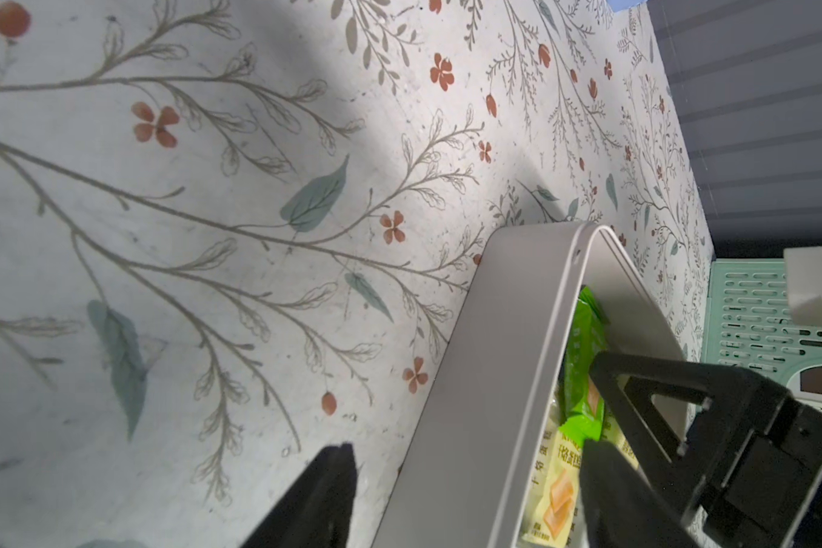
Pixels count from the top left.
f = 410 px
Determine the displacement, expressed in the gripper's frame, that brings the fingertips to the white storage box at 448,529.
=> Left 0.2 inches / down 2.8 inches / forward 1.0 inches.
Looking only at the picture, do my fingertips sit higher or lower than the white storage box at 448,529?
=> Higher.
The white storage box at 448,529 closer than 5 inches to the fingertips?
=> Yes.
